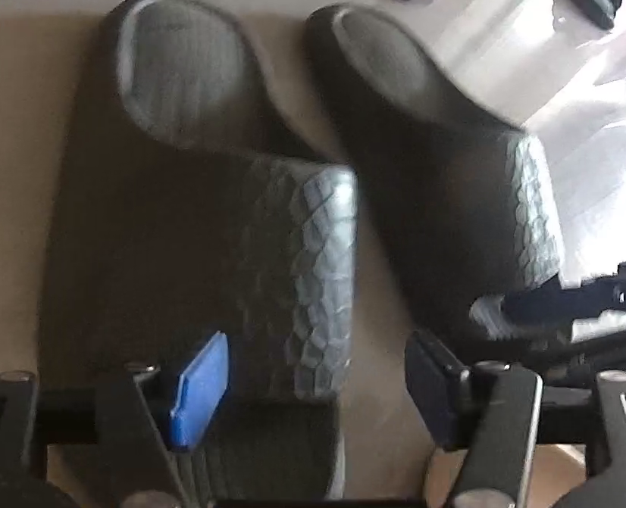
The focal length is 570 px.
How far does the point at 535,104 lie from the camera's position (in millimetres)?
501

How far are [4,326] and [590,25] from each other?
2.903ft

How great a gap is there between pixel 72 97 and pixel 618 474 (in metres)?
0.273

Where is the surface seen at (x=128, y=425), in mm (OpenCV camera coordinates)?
(-29, 27, 82)

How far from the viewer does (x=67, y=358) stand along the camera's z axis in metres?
0.194

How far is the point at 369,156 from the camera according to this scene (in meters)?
0.321

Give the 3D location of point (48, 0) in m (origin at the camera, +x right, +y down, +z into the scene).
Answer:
(-0.154, -0.144, 0.277)

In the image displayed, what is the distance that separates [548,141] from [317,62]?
0.806ft

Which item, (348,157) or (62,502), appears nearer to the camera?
(62,502)

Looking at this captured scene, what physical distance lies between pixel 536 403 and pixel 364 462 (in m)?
0.168

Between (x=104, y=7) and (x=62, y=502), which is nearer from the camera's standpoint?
(x=62, y=502)

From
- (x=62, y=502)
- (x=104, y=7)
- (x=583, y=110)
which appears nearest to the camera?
(x=62, y=502)

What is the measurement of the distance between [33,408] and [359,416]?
187mm

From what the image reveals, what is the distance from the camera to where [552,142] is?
1.569 ft

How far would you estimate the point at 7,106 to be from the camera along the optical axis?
236 millimetres

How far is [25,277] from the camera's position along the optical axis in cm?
20.7

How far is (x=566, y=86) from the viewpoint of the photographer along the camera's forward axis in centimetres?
56.8

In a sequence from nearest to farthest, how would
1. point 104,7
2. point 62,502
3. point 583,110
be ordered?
1. point 62,502
2. point 104,7
3. point 583,110

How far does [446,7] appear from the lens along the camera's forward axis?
50.9cm

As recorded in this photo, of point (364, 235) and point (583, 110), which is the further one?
point (583, 110)

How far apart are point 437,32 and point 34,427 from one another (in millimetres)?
476

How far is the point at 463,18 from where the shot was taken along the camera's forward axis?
0.516 meters

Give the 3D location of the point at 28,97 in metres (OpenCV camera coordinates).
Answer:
(-0.140, -0.075, 0.244)
